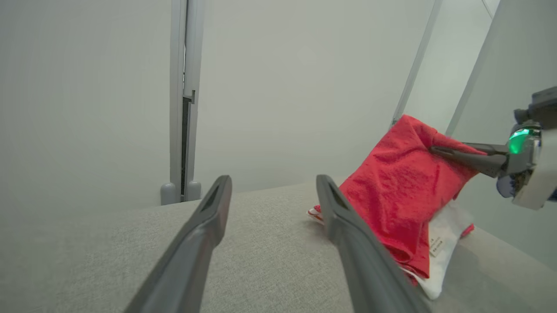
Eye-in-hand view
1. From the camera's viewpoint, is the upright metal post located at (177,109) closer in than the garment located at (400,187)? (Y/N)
N
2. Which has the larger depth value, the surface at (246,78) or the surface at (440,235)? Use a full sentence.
Given the surface at (246,78) and the surface at (440,235), the farther one from the lens is the surface at (246,78).
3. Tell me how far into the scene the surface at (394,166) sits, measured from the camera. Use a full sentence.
The distance between the lens and the surface at (394,166) is 11.7 inches.
